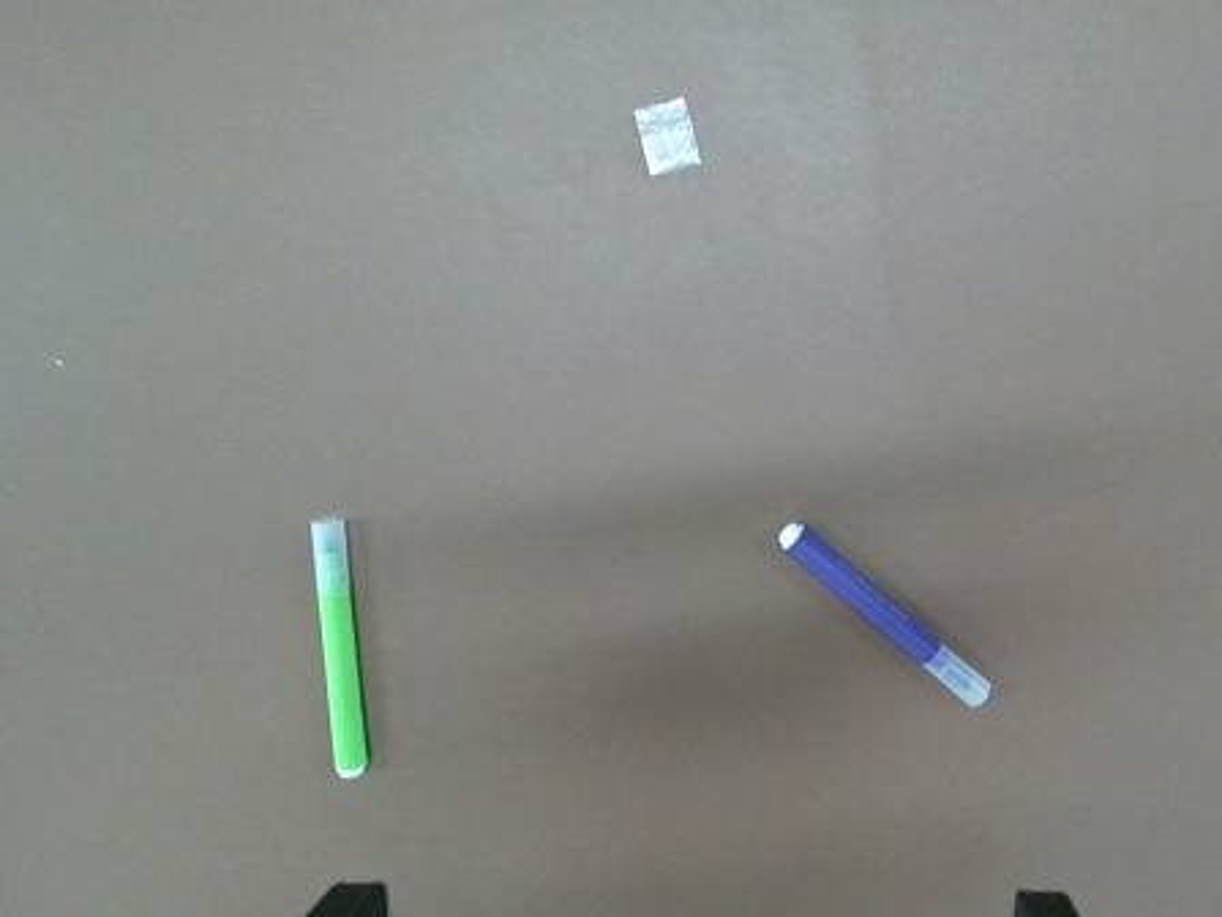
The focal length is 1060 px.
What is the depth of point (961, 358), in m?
0.501
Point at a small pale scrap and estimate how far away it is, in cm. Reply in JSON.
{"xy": [669, 135], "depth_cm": 47.7}
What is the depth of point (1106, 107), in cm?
47.9
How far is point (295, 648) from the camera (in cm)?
52.3
